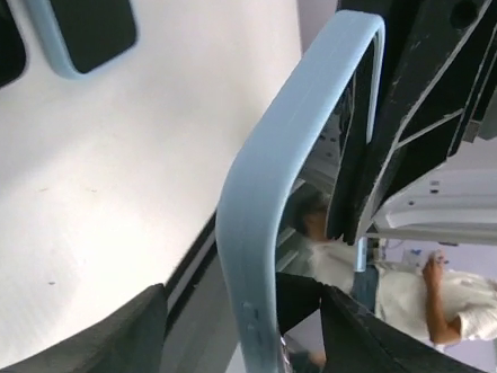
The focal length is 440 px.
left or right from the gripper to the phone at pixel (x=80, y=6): left
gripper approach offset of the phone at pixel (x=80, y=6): 7.0 in
